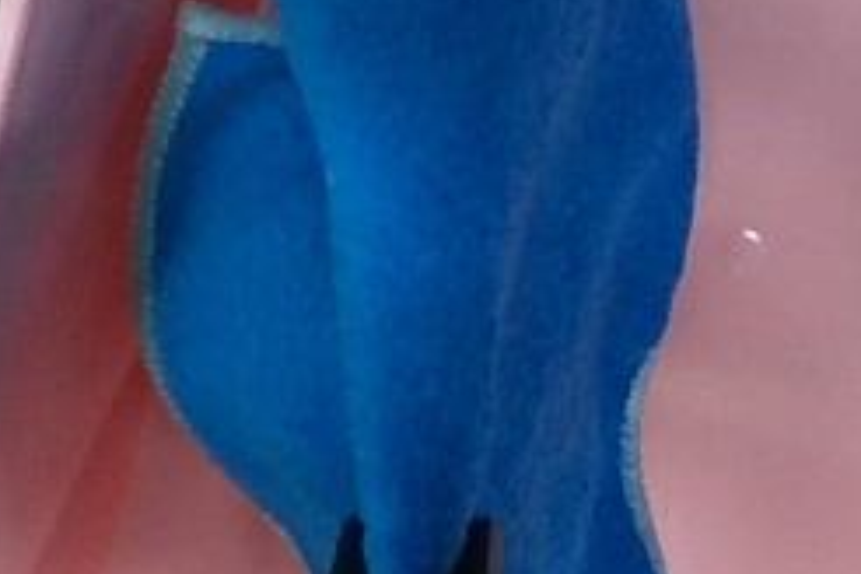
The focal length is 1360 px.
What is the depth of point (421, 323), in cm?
14.9
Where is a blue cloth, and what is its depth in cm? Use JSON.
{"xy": [414, 190], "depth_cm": 15.5}
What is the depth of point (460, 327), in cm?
15.0
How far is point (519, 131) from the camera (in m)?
0.164
